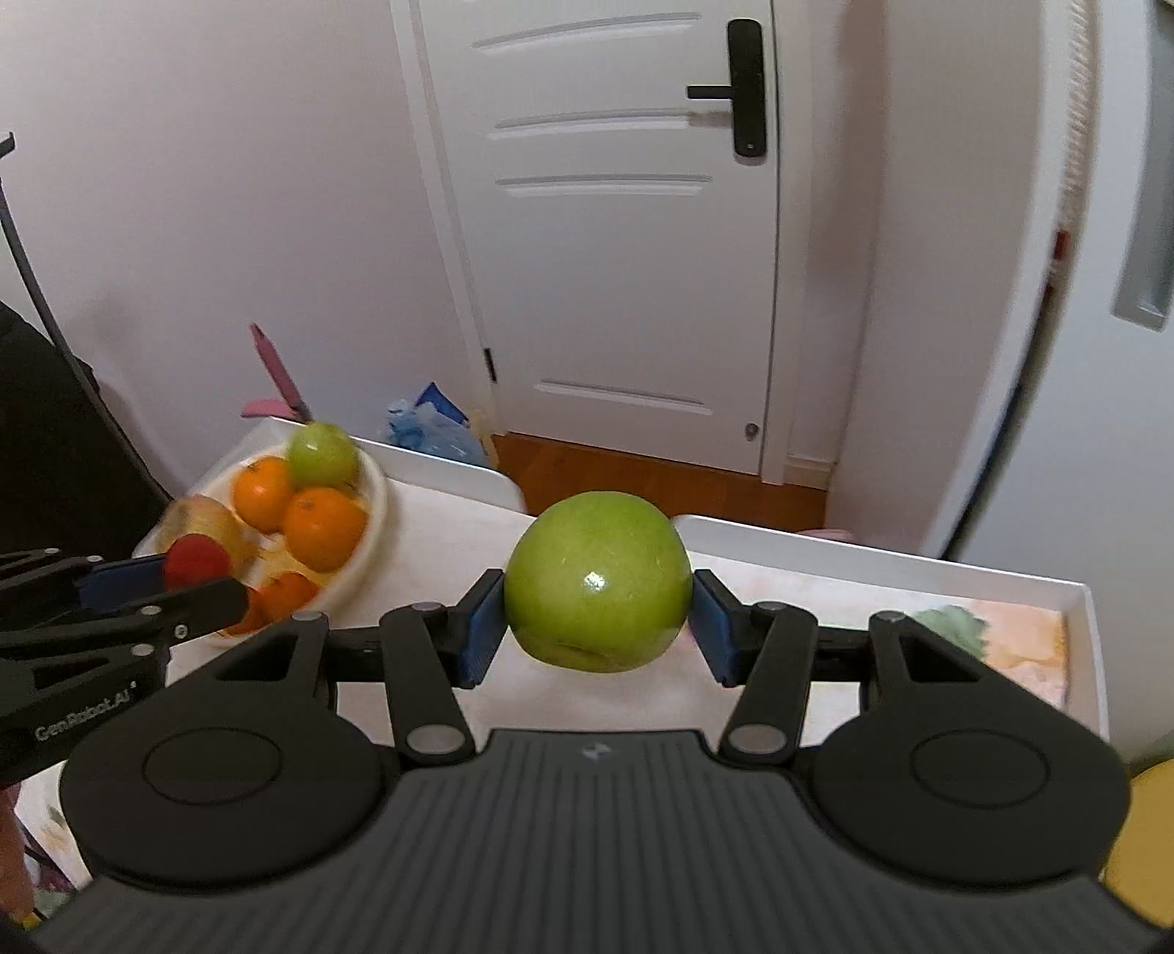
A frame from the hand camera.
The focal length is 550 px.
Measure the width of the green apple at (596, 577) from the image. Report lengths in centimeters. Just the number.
4.2
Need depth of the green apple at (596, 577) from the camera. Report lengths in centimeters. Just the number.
11.0
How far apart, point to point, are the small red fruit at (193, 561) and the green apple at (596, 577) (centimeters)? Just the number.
15.1
